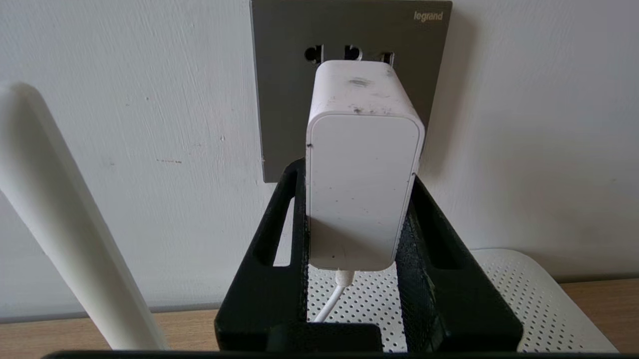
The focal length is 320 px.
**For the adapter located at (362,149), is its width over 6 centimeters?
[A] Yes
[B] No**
[B] No

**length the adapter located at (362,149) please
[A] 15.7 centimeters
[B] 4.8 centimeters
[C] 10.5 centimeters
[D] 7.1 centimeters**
[D] 7.1 centimeters

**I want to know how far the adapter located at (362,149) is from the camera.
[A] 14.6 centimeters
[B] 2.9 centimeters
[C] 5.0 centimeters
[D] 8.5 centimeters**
[D] 8.5 centimeters

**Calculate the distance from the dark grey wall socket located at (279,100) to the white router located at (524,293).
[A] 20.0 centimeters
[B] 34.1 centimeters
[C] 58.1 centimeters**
[A] 20.0 centimeters

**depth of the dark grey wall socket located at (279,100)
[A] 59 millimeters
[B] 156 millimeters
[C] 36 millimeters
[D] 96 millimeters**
[B] 156 millimeters

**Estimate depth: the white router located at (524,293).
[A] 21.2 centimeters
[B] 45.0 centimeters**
[A] 21.2 centimeters

